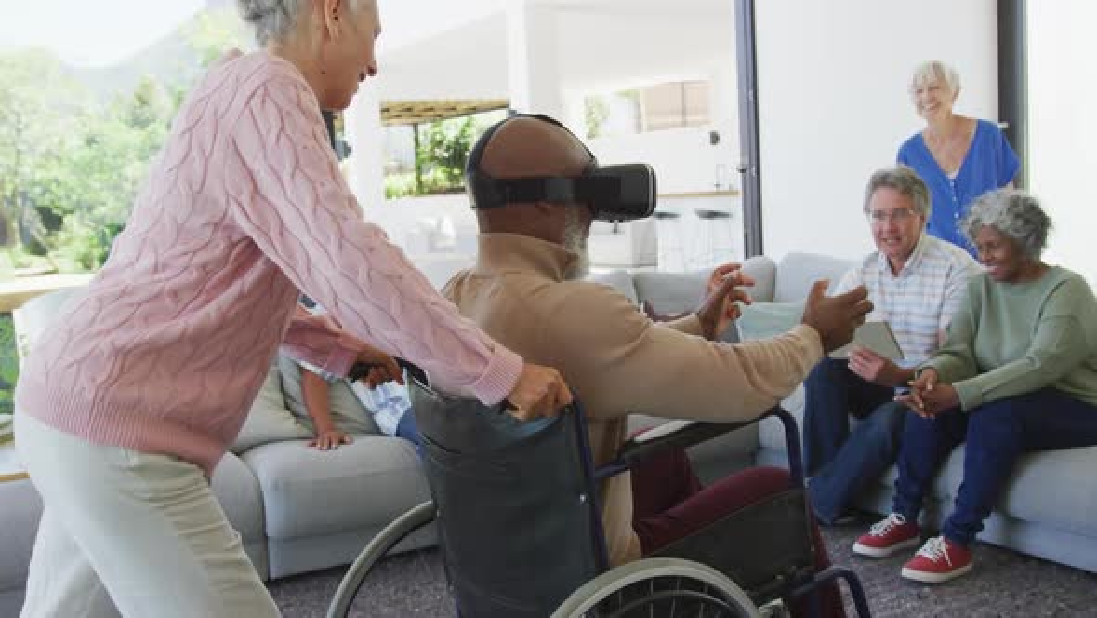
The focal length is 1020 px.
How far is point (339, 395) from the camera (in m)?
3.410
